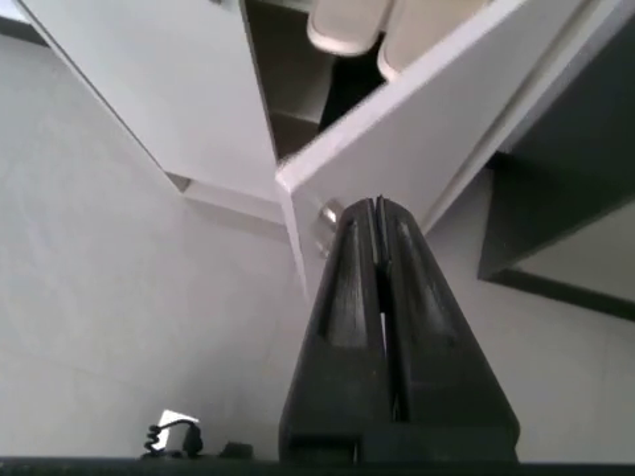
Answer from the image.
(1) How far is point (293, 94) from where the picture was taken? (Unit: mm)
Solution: 730 mm
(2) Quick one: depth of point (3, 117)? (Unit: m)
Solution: 1.160 m
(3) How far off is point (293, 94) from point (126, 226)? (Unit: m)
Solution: 0.600 m
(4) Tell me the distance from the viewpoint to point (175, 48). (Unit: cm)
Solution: 52.1 cm
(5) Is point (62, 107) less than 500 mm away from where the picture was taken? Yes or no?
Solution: No
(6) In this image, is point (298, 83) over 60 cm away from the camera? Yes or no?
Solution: Yes
